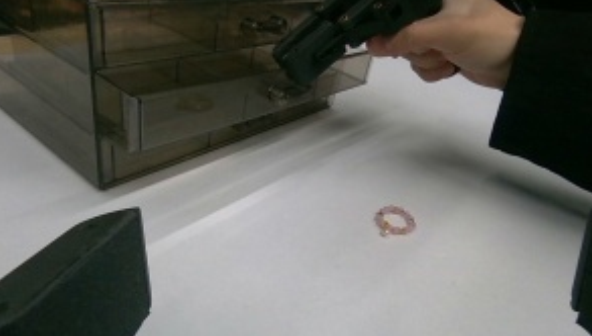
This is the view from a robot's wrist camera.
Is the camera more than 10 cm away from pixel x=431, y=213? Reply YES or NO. YES
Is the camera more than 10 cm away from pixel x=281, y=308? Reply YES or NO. YES
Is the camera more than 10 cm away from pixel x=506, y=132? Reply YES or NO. YES
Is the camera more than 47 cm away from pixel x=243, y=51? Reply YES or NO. NO
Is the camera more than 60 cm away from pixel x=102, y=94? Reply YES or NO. NO
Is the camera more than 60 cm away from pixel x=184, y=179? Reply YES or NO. NO
